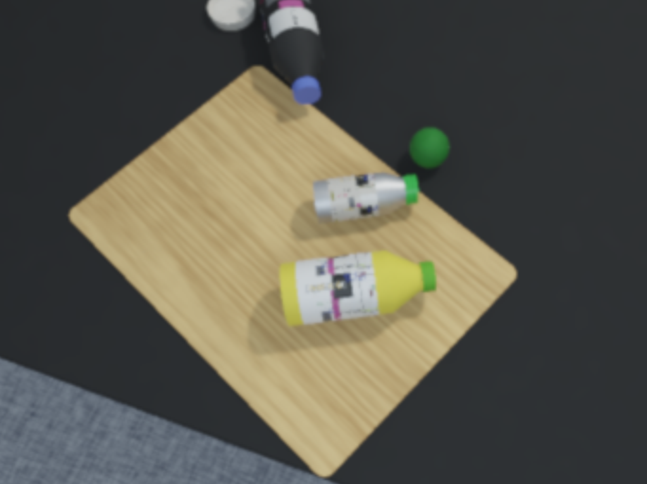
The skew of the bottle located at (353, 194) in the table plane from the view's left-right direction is 6 deg.
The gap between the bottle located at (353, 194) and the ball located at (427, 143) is 21 millimeters.
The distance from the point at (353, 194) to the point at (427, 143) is 100 millimeters.
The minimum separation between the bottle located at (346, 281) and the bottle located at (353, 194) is 50 millimeters.
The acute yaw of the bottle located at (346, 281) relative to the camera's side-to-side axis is 5 deg.
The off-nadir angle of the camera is 27 deg.
